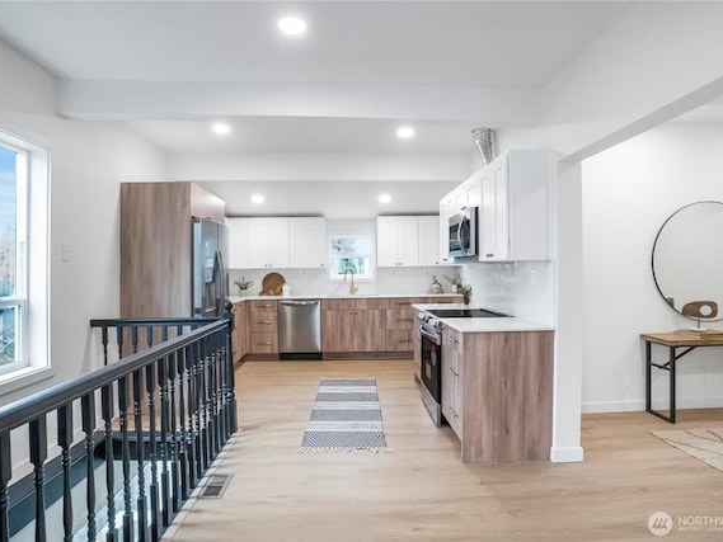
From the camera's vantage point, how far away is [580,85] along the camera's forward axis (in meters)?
2.58

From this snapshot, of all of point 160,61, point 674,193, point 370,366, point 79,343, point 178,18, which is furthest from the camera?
point 370,366

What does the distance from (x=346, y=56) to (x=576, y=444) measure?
2.98 meters

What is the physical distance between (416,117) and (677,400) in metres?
3.47

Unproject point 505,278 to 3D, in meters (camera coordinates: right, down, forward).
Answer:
(1.32, 0.07, 3.78)

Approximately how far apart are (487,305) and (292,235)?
10.8 feet

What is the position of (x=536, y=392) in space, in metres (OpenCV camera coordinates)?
(1.20, 0.84, 2.81)

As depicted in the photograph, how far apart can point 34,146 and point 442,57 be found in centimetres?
275

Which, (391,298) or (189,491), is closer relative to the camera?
(189,491)

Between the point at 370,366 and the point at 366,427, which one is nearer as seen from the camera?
the point at 366,427

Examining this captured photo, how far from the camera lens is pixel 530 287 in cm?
322

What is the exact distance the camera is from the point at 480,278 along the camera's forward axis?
4534 mm

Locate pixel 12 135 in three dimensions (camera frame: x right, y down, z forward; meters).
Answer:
(-2.16, -0.84, 2.51)

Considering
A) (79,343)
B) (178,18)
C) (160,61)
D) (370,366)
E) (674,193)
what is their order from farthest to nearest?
(370,366)
(674,193)
(79,343)
(160,61)
(178,18)

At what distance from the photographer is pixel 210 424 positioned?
2.78 meters

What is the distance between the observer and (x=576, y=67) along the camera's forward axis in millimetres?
2609

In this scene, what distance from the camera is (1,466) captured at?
41.5 inches

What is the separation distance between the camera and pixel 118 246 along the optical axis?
369 centimetres

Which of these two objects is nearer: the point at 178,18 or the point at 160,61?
the point at 178,18

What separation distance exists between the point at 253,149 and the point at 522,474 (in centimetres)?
401

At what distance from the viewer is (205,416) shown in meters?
2.63

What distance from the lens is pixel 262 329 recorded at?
5969 mm

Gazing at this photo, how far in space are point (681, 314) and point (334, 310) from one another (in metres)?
3.99
